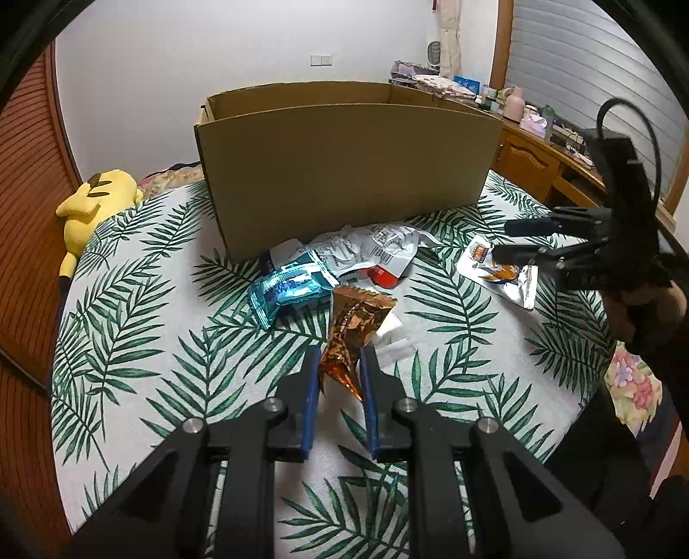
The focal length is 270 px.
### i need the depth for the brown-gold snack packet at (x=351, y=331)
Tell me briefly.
Around 11.7 cm.

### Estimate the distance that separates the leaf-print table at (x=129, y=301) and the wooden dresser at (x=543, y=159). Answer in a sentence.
It comes to 157.7 cm.

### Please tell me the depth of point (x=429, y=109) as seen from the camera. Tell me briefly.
Looks like 17.6 cm.

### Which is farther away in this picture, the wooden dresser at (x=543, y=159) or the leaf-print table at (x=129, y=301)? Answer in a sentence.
The wooden dresser is further away.

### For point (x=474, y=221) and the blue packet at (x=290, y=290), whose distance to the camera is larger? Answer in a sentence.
Point (x=474, y=221) is further.

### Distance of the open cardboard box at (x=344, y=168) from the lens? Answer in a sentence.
It's about 19.2 cm away.

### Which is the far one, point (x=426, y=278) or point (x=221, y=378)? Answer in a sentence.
Point (x=426, y=278) sits farther back.

